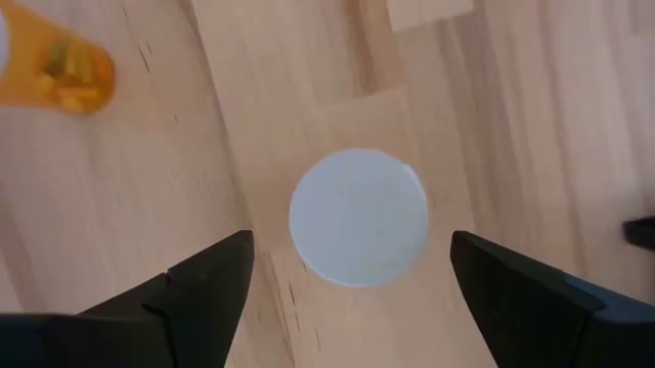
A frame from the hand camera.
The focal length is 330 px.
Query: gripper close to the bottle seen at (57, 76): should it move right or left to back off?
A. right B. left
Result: A
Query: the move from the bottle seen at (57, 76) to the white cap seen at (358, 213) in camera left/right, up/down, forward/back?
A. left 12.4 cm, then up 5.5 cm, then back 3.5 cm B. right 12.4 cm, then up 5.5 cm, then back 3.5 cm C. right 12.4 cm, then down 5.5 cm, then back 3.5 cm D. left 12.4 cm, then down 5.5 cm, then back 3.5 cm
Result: C
